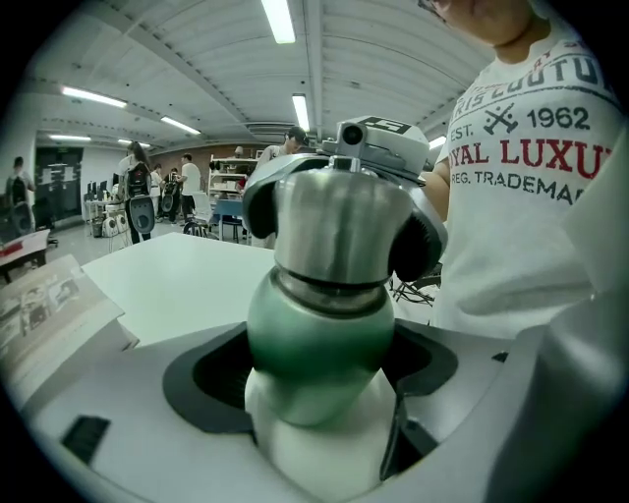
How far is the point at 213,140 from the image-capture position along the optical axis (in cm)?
347.8

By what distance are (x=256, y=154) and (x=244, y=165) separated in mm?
446

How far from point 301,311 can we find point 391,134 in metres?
0.149

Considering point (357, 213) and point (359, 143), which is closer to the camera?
point (357, 213)

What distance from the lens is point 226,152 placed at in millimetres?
3548

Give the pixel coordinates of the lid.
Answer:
(339, 221)

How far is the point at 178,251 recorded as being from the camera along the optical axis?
27.1cm

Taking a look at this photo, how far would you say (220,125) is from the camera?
2816mm

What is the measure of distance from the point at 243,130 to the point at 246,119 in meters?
0.492

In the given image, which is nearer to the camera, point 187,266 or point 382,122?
point 382,122

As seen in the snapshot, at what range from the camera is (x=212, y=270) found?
0.241 m

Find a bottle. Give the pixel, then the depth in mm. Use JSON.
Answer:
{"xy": [320, 334], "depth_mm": 63}

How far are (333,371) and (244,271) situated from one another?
0.800 ft

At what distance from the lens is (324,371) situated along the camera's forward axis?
0.214 ft

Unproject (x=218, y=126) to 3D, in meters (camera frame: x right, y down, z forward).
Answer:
(-2.609, -3.332, 2.860)

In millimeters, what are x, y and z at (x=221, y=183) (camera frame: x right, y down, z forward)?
(-2725, -1934, 3667)

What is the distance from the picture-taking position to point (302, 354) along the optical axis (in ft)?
0.210

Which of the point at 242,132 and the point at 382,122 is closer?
the point at 382,122

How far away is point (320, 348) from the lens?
63 mm
